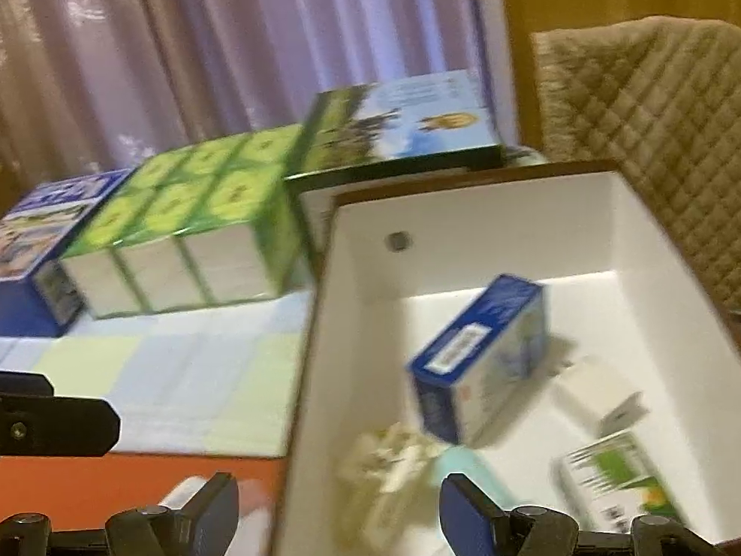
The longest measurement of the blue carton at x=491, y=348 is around 13.1 centimeters.
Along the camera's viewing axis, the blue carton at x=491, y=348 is 36.0 centimeters out.
